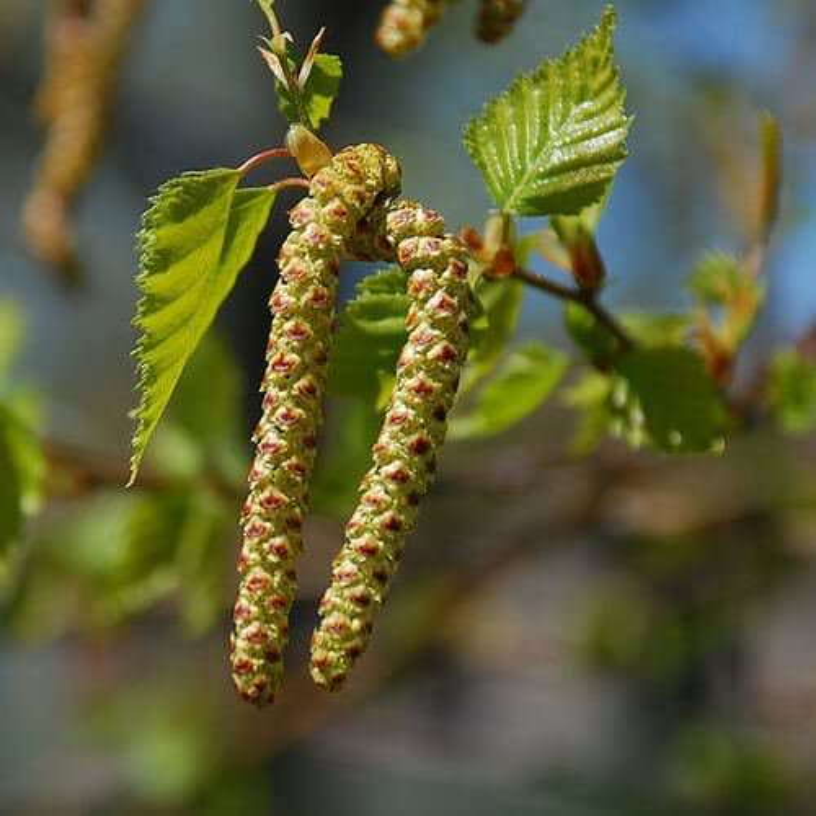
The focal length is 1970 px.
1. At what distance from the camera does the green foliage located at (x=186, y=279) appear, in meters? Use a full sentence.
The z-distance from the camera to the green foliage located at (x=186, y=279) is 0.162 meters.
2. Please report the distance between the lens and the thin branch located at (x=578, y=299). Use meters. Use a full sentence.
Looking through the camera, the thin branch located at (x=578, y=299) is about 0.192 meters away.
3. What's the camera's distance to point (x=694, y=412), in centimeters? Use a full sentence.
Measured from the camera, point (x=694, y=412) is 20.0 centimeters away.
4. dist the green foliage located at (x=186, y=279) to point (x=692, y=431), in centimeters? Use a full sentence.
The estimated distance from point (x=692, y=431) to the green foliage located at (x=186, y=279) is 6.2 centimeters.
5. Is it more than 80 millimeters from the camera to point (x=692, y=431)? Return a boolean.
true
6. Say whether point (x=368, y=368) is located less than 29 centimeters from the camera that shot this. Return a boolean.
true
